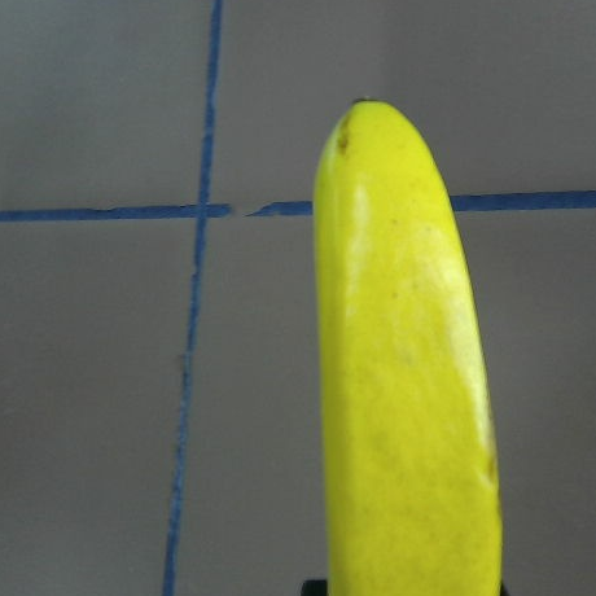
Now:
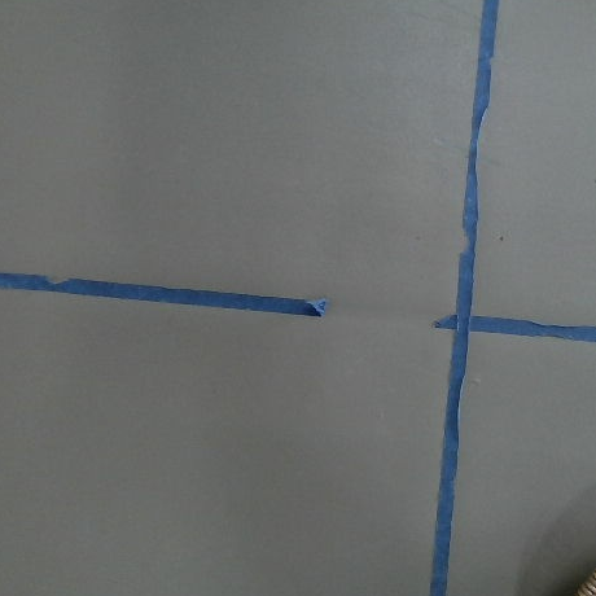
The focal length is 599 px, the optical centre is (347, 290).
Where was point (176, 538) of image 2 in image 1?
[502, 466]
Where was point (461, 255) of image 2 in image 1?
out of view
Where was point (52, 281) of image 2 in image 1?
hidden
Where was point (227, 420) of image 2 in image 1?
[552, 334]
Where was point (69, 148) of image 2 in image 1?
[370, 74]
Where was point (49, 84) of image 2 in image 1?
[350, 19]
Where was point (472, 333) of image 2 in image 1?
out of view
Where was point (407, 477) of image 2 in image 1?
out of view
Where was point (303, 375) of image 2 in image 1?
out of view
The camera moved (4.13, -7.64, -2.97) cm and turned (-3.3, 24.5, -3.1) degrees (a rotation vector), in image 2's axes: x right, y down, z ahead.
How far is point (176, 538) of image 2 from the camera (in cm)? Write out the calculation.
In image 1: (502, 466)
Lens distortion: small
Corrected for the turn = (502, 466) rotated by (3.3, -24.5, 3.1) degrees = (233, 427)
Shift in y = 427 - 538 = -111 px
Pixels from centre = 427 - 290 = 137 px
Depth = (focal length * move down - pixels from centre * move ahead) / shift = (599 * (-7.64) - 137 * (-2.97)) / (-111) = (-4576.36 - (-406.89)) / (-111) = -4169.47 / (-111) = 37.6 cm
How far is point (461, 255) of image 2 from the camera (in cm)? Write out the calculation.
In image 1: out of view, so can't triangulate
Estimated depth: about 39.1 cm
